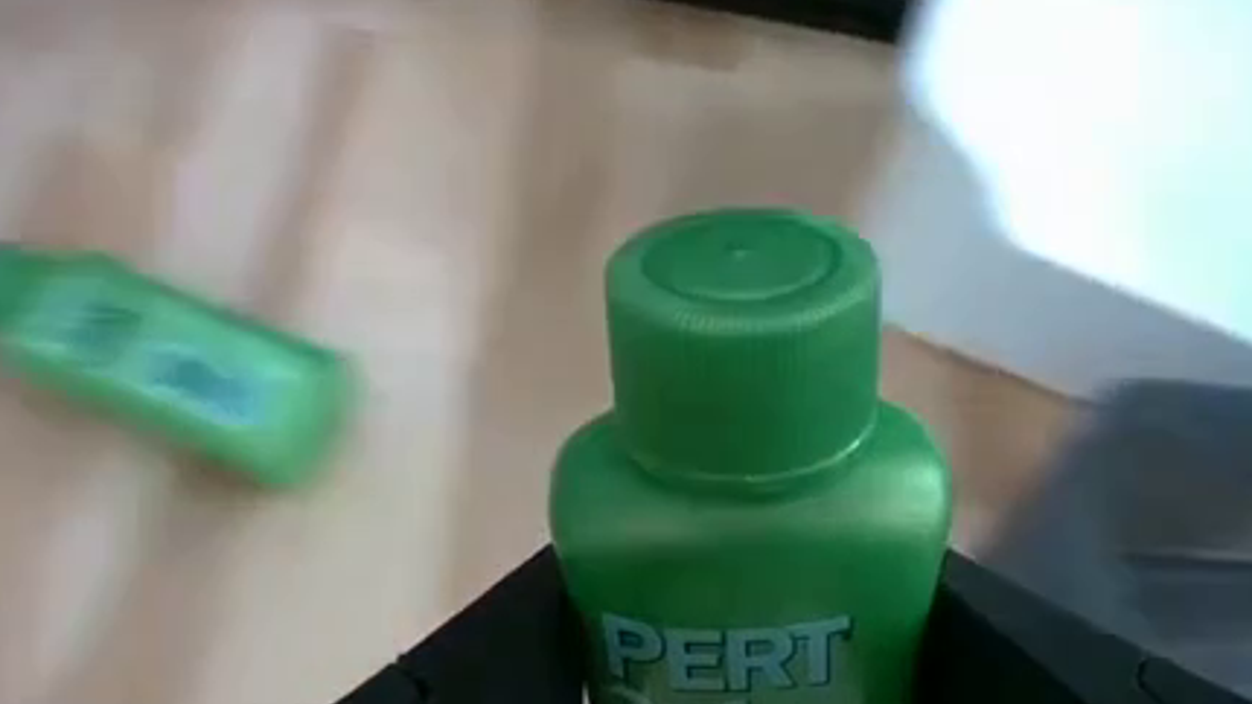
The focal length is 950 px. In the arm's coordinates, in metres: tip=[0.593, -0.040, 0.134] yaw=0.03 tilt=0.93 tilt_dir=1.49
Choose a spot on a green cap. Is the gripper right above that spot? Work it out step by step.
Green cap: at (741, 286)
Where the gripper would land: (760, 592)
Gap right in the image ≈ -0.011 m
Gap up in the image ≈ 0.009 m
Image right, in the arm's axes = (cos(yaw), sin(yaw)) = (cos(0.03), sin(0.03)) = (1.000, 0.030)
Image up, in the arm's axes = (-sin(yaw), cos(yaw)) = (-0.030, 1.000)
Move = gap right * image right + gap up * image up = -0.011 * (1.000, 0.030) + 0.009 * (-0.030, 1.000) = (-0.011, 0.009) m
Goal = tip + move = (0.593, -0.040) + (-0.011, 0.009) = (0.582, -0.031) m
Distance to move = sqrt((-0.011)^2 + 0.009^2) = 0.014 m
Lined up (within 0.02 m)? 0.014 < 0.02, so yes
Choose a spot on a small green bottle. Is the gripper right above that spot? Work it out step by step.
Small green bottle: at (752, 484)
Where the gripper would land: (760, 592)
Gap right in the image ≈ -0.008 m
Gap up in the image ≈ -0.004 m
Image right, in the arm's axes = (cos(yaw), sin(yaw)) = (cos(0.03), sin(0.03)) = (1.000, 0.030)
Image up, in the arm's axes = (-sin(yaw), cos(yaw)) = (-0.030, 1.000)
Move = gap right * image right + gap up * image up = -0.008 * (1.000, 0.030) + (-0.004) * (-0.030, 1.000) = (-0.008, -0.004) m
Goal = tip + move = (0.593, -0.040) + (-0.008, -0.004) = (0.585, -0.044) m
Distance to move = sqrt((-0.008)^2 + (-0.004)^2) = 0.009 m
Lined up (within 0.02 m)? 0.009 < 0.02, so yes
